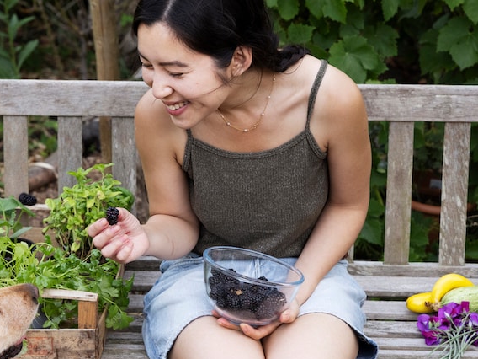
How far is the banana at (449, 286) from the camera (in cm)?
331.6
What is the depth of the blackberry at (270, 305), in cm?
269.2
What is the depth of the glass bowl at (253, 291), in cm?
271.1
